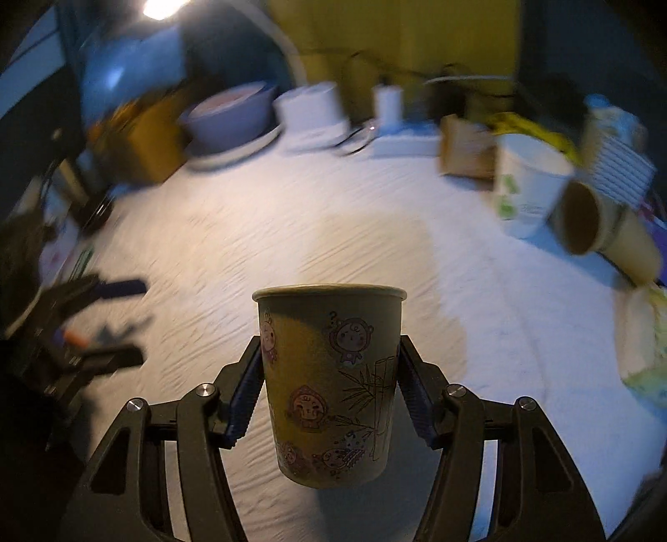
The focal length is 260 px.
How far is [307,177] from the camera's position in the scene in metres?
0.29

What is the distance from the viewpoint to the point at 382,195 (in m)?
0.25

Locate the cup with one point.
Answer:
[329,375]

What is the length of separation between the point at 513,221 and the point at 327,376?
0.22m

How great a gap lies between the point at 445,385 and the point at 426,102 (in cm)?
34.3

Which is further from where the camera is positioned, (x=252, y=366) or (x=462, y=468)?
(x=252, y=366)

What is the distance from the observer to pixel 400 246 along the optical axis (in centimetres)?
21.0

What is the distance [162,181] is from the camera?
1.144ft

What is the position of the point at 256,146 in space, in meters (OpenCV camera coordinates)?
(-0.107, -0.184, 0.331)

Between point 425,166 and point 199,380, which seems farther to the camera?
point 425,166

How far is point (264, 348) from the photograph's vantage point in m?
0.09

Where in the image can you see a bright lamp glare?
[160,6]

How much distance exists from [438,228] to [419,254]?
0.124 feet

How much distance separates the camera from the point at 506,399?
123mm

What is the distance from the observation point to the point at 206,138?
1.046ft

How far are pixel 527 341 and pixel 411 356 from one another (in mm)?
121

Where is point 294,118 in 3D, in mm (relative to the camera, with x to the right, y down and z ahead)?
(-52, -229, 328)

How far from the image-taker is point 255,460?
0.417ft

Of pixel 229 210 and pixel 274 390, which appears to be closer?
pixel 274 390
